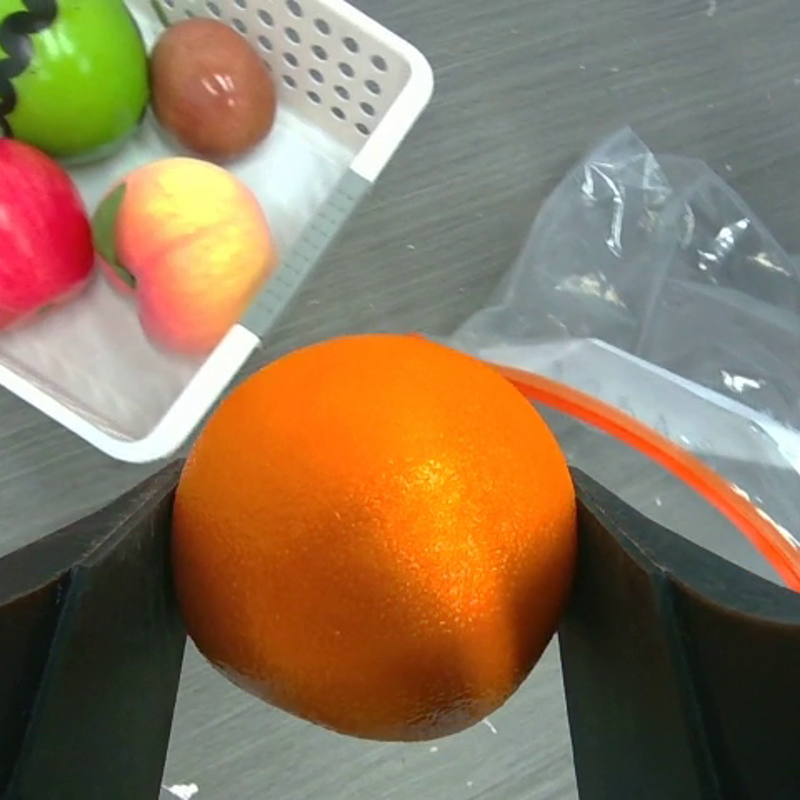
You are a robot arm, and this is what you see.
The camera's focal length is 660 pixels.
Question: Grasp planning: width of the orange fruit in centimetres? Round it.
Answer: 7 cm

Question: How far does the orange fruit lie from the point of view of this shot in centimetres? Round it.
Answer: 10 cm

